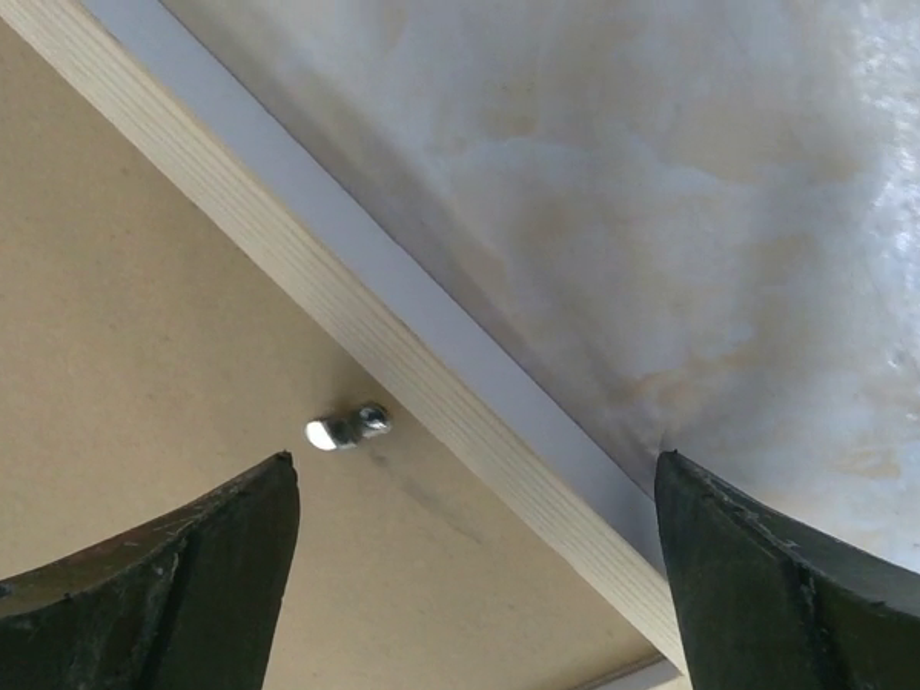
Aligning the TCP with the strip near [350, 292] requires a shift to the left.
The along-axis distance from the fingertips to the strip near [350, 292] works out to 17 mm.
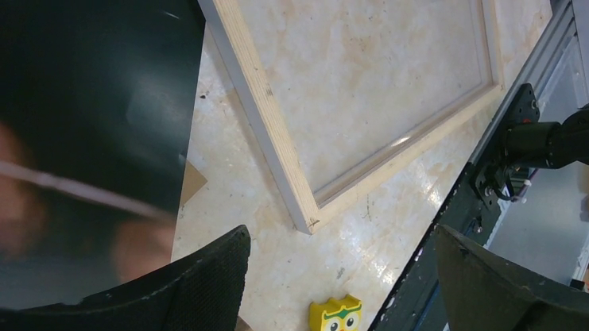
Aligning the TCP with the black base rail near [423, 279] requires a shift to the right.
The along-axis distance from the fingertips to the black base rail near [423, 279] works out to 101 mm.
